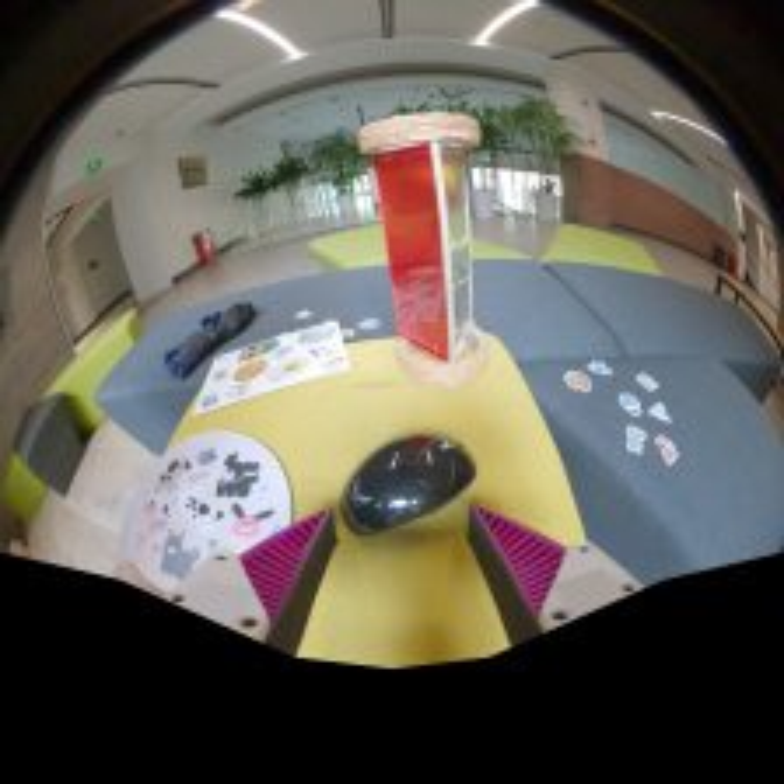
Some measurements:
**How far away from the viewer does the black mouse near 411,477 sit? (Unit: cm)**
19 cm

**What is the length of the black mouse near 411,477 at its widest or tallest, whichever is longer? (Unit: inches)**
4 in

